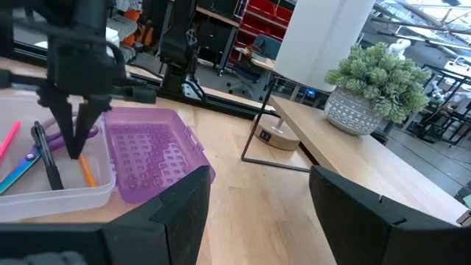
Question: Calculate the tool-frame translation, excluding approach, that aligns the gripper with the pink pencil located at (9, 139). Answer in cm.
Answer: The gripper should go 30.2cm to the left and 5.7cm down.

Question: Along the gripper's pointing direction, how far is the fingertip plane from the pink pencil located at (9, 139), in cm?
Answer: Approximately 18.3cm.

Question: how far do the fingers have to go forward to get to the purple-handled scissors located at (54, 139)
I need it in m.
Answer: Around 0.200m forward.

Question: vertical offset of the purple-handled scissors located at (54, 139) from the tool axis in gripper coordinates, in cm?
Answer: It's 6.4cm down in the gripper's frame.

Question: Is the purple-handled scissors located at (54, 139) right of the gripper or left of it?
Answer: Looks like left.

